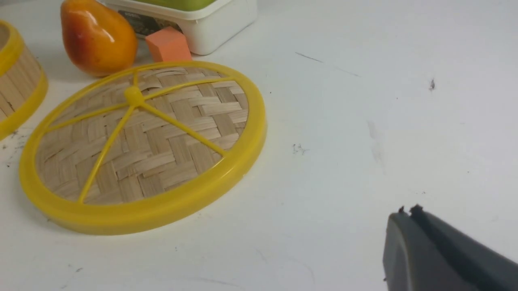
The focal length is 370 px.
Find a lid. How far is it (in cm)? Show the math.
Pixel: (141, 146)
Edge pixels: (22, 188), (264, 107)
Apparent span = sqrt((264 - 22)^2 + (188 - 107)^2) = 255 px
True span: about 21.4 cm
Distance = focal length * true span / apparent span = 370 * 21.4 / 255 = 31.1 cm
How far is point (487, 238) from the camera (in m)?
0.24
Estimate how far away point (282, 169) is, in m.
0.31
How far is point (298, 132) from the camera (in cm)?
33.8
